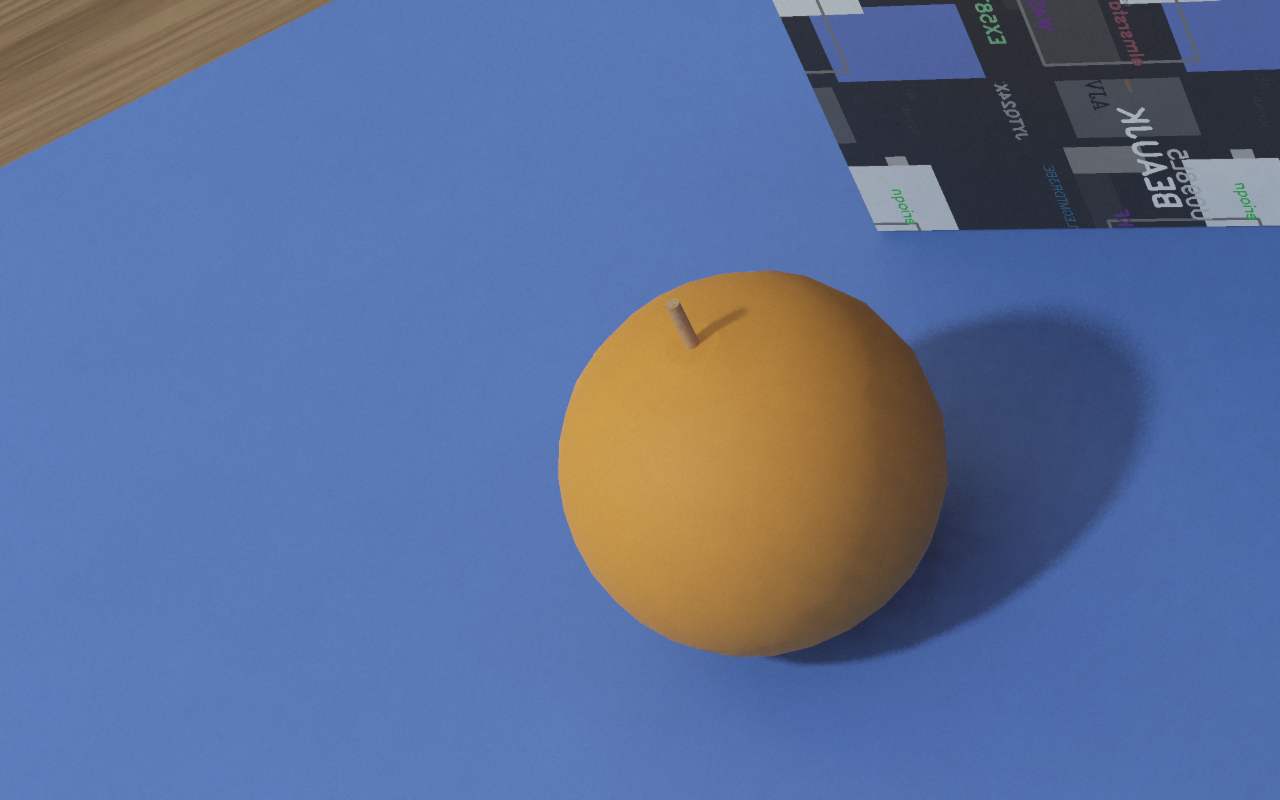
distance from camera to point x=284, y=494 (cm) = 92.7
distance point x=284, y=494 to point x=579, y=498 (cm) = 11.5
point x=579, y=498 depth estimate (cm) = 82.7
